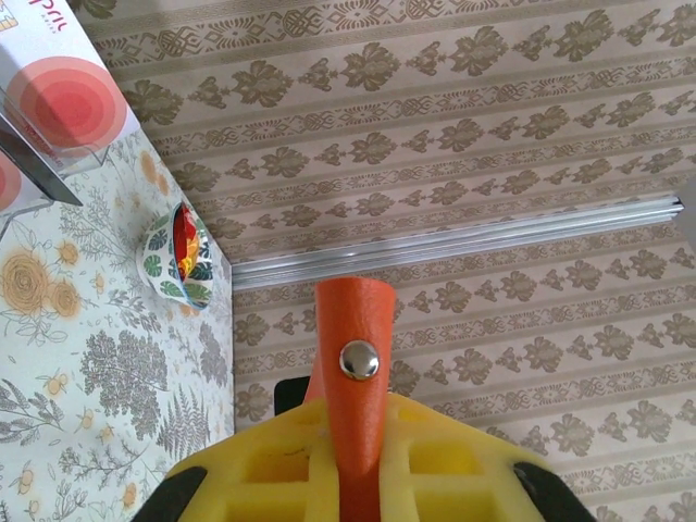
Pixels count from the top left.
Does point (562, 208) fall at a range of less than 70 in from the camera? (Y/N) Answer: Y
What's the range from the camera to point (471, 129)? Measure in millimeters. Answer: roughly 641 mm
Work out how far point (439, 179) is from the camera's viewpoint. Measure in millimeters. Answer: roughly 735 mm
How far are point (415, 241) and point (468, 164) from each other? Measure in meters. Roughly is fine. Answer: roughly 0.22 m
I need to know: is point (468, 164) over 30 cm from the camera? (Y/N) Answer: Y
